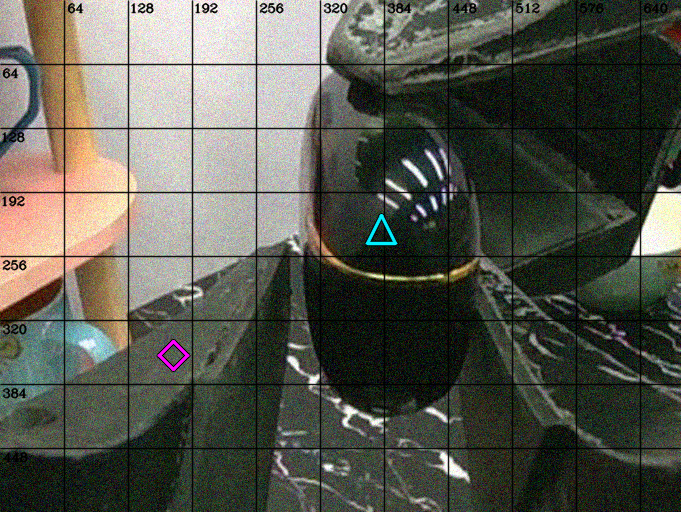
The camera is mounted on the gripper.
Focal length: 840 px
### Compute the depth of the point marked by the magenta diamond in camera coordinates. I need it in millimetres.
97

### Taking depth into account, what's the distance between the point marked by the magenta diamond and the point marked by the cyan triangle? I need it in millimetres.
30

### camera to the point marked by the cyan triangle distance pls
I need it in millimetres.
106

